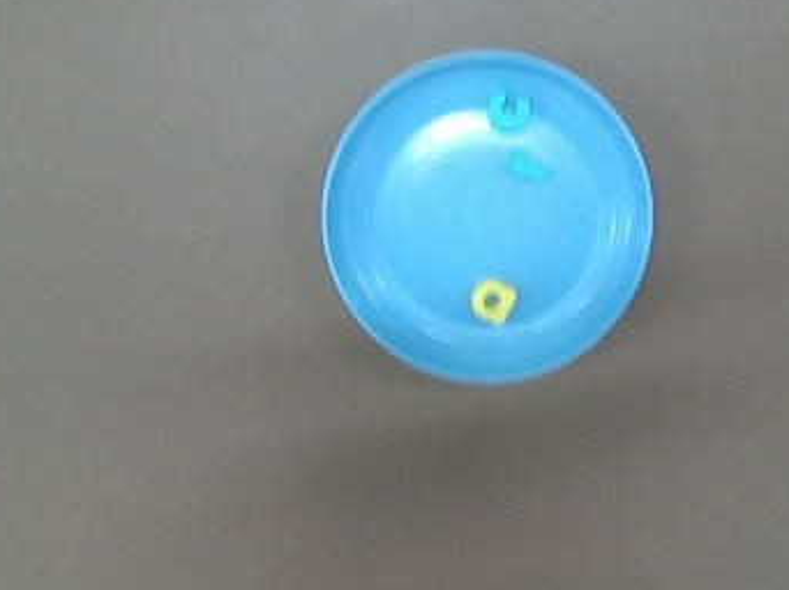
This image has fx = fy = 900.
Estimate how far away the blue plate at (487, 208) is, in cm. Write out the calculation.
Physical size ~ 20.0 cm
Edges: (487, 51), (487, 383)
Size in the image = 383 - 51 = 332 px
Depth = focal length * physical size / size in the image = 900 * 20.0 / 332 = 54.2 cm
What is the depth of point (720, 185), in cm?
55.2
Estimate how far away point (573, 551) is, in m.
0.61
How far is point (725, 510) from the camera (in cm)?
60.1
